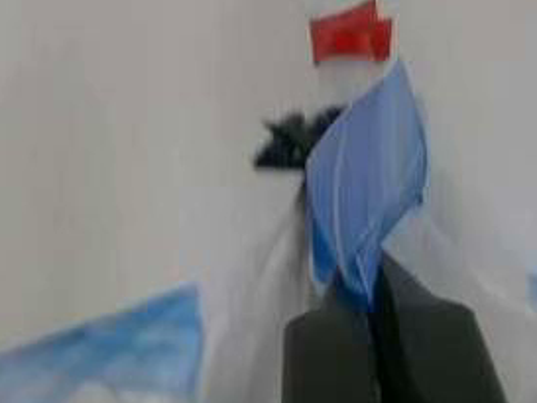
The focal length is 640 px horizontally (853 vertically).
Looking at this picture, how long is the red tape?
A. 6 centimeters
B. 3 centimeters
C. 12 centimeters
D. 1 centimeter
Answer: A
How far does the camera sit from the red tape?
A. 18 centimeters
B. 11 centimeters
C. 28 centimeters
D. 45 centimeters
Answer: D
